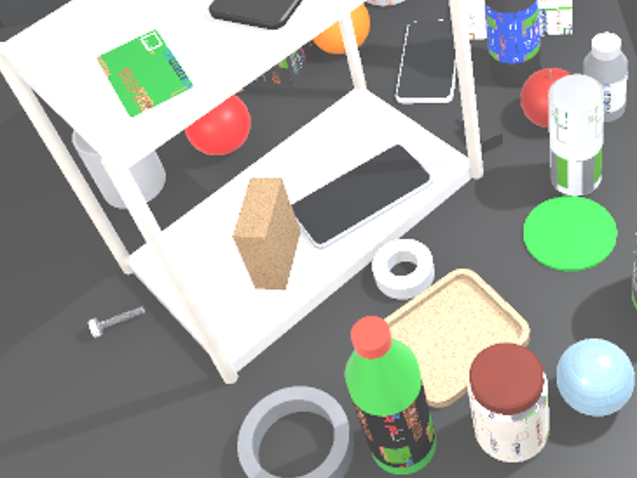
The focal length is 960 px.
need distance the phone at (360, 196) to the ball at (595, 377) 33.3 centimetres
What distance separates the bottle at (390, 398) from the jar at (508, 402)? 9.7 centimetres
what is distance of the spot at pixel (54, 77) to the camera 77.1 centimetres
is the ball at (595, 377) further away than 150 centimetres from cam no
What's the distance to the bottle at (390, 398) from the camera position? 75.3 centimetres
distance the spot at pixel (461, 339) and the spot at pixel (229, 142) 36.5 centimetres
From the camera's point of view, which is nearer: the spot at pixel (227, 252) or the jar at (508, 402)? the jar at (508, 402)
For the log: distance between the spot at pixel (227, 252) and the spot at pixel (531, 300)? 32.3 centimetres
